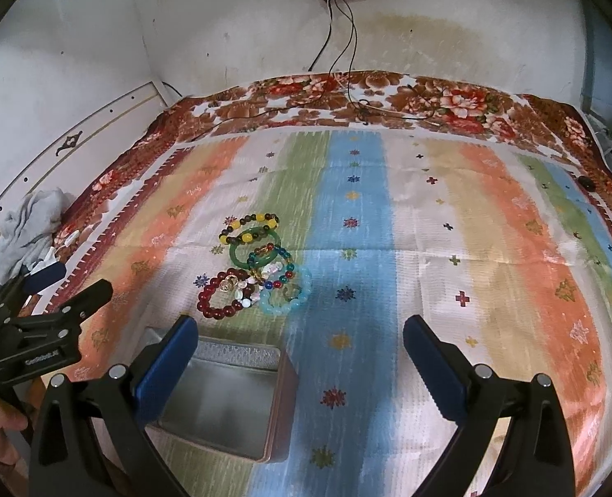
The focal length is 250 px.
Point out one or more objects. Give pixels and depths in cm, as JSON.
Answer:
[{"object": "tin", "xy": [221, 398], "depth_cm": 20.8}]

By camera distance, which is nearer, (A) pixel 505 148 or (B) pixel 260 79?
(A) pixel 505 148

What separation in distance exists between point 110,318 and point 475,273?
507 millimetres

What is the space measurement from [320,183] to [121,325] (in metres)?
0.393

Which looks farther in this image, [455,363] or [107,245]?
[107,245]

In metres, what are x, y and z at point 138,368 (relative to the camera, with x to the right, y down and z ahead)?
(-0.056, 0.041, 0.064)

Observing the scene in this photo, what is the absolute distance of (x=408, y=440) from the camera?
0.518ft

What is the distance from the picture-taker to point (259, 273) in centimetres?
31.2

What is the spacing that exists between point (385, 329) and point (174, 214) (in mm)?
414

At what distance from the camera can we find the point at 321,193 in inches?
16.24

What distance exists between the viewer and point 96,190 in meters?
0.596

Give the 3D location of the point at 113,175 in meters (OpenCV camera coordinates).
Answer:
(-0.651, -0.248, 0.646)

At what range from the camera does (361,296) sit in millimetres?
276

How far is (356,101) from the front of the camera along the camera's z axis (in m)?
0.728

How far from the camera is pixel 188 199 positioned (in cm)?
46.1

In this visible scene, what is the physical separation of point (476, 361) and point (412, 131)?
1.857 feet

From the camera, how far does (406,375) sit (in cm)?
20.3

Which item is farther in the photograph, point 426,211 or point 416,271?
point 426,211
